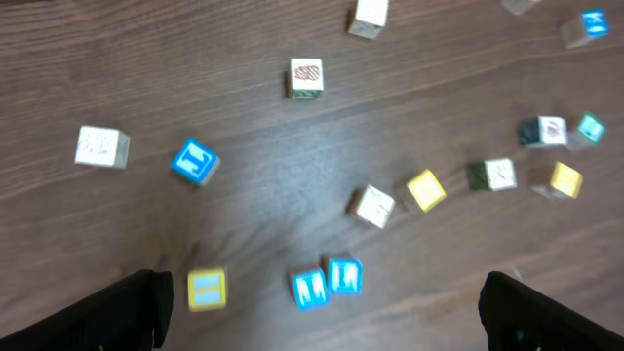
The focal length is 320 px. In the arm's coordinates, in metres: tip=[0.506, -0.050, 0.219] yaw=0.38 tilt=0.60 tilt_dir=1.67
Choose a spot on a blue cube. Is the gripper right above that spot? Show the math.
Blue cube: at (194, 161)
Going straight down, the gripper lands at: (268, 235)
Offset right in the picture ≈ -0.069 m
Offset up in the picture ≈ 0.067 m
Picture right, in the arm's axes = (cos(yaw), sin(yaw)) = (cos(0.38), sin(0.38)) = (0.929, 0.371)
Picture up, in the arm's axes = (-sin(yaw), cos(yaw)) = (-0.371, 0.929)
Move = offset right * picture right + offset up * picture up = -0.069 * (0.929, 0.371) + 0.067 * (-0.371, 0.929) = (-0.089, 0.037) m
Goal = tip + move = (0.506, -0.050) + (-0.089, 0.037) = (0.417, -0.013) m
Length of the move = sqrt((-0.089)^2 + 0.037^2) = 0.096 m
Lined up (within 0.02 m)? 0.096 >= 0.02, so no
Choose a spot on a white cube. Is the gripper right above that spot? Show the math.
White cube: at (100, 147)
Going straight down, the gripper lands at: (268, 235)
Offset right in the picture ≈ -0.145 m
Offset up in the picture ≈ 0.075 m
Picture right, in the arm's axes = (cos(yaw), sin(yaw)) = (cos(0.38), sin(0.38)) = (0.929, 0.371)
Picture up, in the arm's axes = (-sin(yaw), cos(yaw)) = (-0.371, 0.929)
Move = offset right * picture right + offset up * picture up = -0.145 * (0.929, 0.371) + 0.075 * (-0.371, 0.929) = (-0.163, 0.016) m
Goal = tip + move = (0.506, -0.050) + (-0.163, 0.016) = (0.343, -0.034) m
Length of the move = sqrt((-0.163)^2 + 0.016^2) = 0.164 m
Lined up (within 0.02 m)? 0.164 >= 0.02, so no
